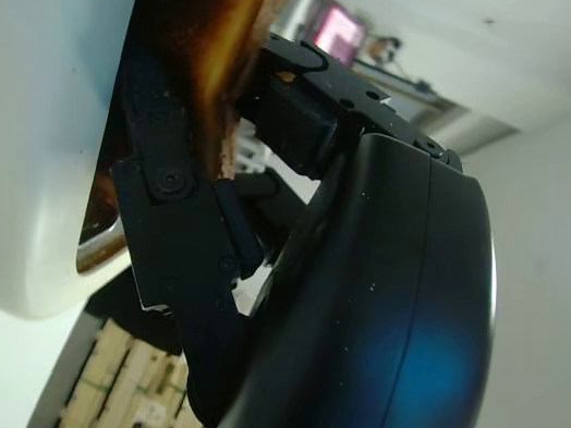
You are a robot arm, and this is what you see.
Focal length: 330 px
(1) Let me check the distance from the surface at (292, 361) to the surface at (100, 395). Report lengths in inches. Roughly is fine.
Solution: 117in
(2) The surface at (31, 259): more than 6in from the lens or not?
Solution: no
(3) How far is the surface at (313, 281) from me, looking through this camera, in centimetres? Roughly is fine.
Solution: 6cm
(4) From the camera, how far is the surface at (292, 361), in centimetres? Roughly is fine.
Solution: 6cm
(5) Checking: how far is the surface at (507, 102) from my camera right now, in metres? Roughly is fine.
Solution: 2.55m
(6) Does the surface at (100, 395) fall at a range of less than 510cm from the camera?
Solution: yes
